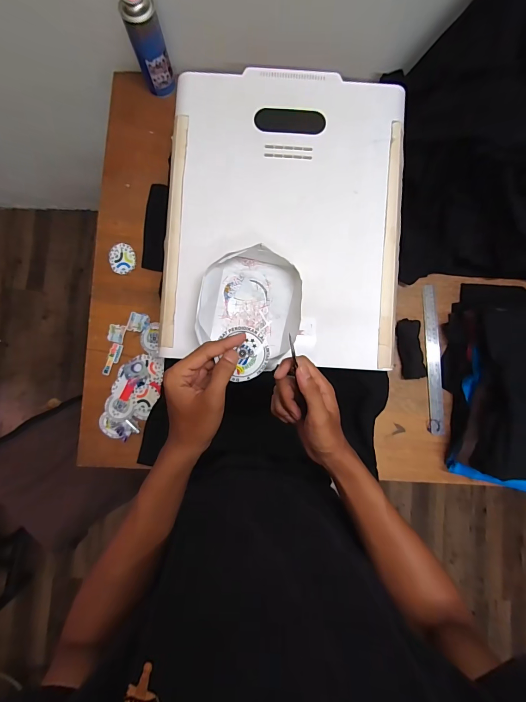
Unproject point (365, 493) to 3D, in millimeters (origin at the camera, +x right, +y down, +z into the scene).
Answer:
(124, 171, 392)

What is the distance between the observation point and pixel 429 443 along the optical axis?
2.337ft

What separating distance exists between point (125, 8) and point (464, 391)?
0.979m

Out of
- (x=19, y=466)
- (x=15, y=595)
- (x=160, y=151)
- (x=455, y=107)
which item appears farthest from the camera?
(x=15, y=595)

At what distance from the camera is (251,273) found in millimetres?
550

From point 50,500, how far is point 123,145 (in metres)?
0.946

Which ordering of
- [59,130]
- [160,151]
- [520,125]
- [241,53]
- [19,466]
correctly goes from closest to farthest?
1. [520,125]
2. [241,53]
3. [160,151]
4. [19,466]
5. [59,130]

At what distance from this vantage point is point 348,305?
1.826 ft

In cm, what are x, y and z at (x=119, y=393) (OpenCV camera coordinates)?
(-30.6, 9.2, 69.6)

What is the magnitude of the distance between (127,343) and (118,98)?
0.582 m

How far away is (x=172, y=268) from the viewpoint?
0.556 metres

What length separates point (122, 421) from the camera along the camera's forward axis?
694 millimetres

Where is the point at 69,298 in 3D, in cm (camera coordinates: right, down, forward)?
(-94.4, -25.3, 158.4)

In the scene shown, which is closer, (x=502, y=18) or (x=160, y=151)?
(x=502, y=18)

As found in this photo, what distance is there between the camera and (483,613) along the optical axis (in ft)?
4.734

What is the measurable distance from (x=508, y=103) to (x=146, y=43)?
0.672 metres

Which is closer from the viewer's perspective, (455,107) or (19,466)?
(455,107)

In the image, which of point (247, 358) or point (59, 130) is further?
point (59, 130)

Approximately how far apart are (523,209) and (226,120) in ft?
1.771

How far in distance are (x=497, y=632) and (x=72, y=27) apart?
3.198 m

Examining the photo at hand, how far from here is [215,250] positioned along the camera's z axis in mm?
559

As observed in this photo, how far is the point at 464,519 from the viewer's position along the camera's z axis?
1461mm

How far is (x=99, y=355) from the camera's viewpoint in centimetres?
70.9
